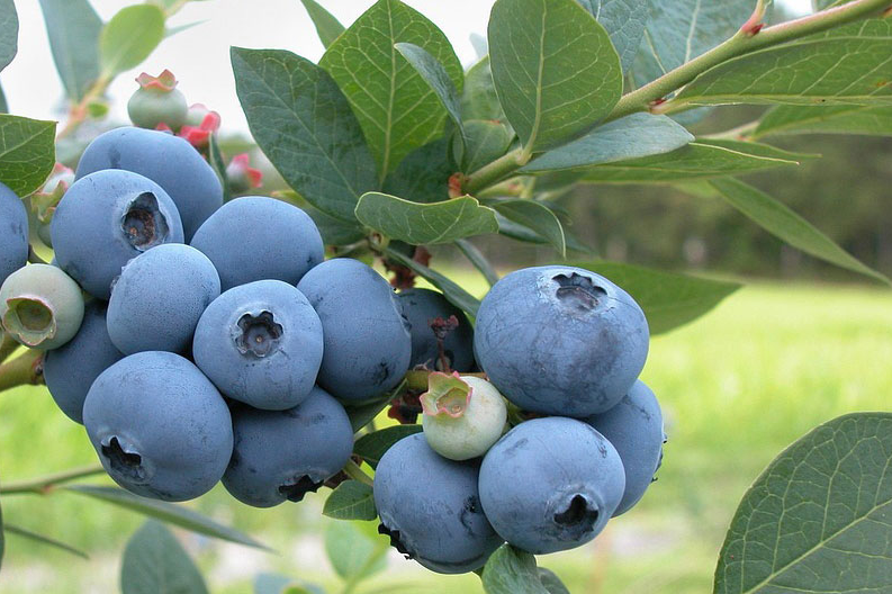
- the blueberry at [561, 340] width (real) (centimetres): 1.9
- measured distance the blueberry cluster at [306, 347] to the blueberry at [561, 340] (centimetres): 2.8
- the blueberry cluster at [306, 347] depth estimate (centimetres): 15.5
